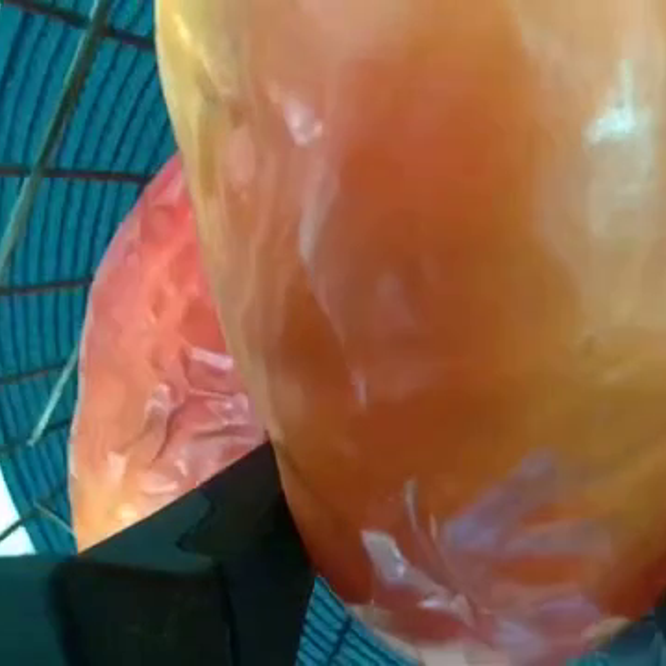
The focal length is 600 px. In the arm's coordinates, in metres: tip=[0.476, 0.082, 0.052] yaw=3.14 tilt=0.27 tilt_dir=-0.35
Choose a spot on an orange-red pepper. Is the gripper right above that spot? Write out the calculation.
Orange-red pepper: pixel (478, 317)
Where the gripper would land: (470, 438)
Gap right in the image: about 0.007 m
Gap up in the image: about 0.032 m
Image right, in the arm's axes = (cos(yaw), sin(yaw)) = (cos(3.14), sin(3.14)) = (-1.000, 0.002)
Image up, in the arm's axes = (-sin(yaw), cos(yaw)) = (-0.002, -1.000)
Move = gap right * image right + gap up * image up = 0.007 * (-1.000, 0.002) + 0.032 * (-0.002, -1.000) = (-0.007, -0.032) m
New position = tip + move = (0.476, 0.082) + (-0.007, -0.032) = (0.469, 0.050) m
Length of the move = sqrt((-0.007)^2 + (-0.032)^2) = 0.033 m
Lined up (within 0.02 m)? 0.033 >= 0.02, so no
